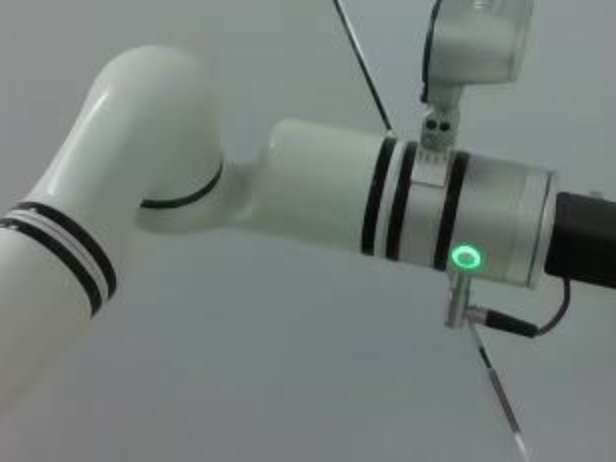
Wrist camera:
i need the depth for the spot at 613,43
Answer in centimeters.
76.5cm.
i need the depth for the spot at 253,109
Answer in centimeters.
76.6cm.
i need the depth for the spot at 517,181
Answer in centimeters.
55.3cm.
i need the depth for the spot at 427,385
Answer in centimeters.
76.3cm.
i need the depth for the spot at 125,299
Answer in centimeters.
76.5cm.
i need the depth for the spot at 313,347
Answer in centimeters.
76.4cm.
